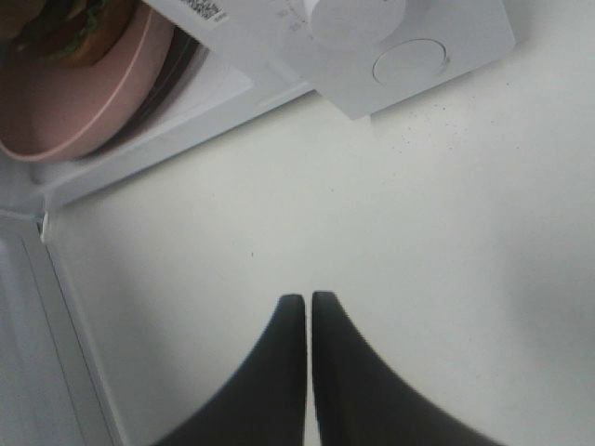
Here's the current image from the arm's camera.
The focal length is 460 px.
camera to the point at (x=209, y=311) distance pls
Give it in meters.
0.297

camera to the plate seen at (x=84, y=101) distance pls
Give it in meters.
0.328

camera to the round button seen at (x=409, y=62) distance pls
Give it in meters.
0.219

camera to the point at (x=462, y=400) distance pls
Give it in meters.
0.212

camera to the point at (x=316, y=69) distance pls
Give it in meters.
0.218

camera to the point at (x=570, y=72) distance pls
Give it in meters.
0.225

